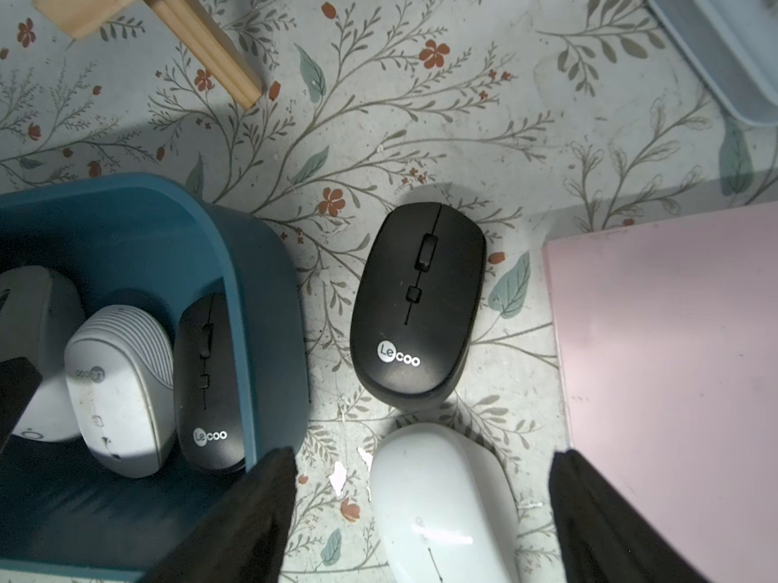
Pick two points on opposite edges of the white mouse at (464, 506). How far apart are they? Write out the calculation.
Physical size ~ 7.3 cm
Opposite edges: (373, 510), (515, 504)
Size in the image = sqrt((515 - 373)**2 + (510 - 504)**2) = 142 px
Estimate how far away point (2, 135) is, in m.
0.250
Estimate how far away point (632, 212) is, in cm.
17.0
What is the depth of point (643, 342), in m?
0.157
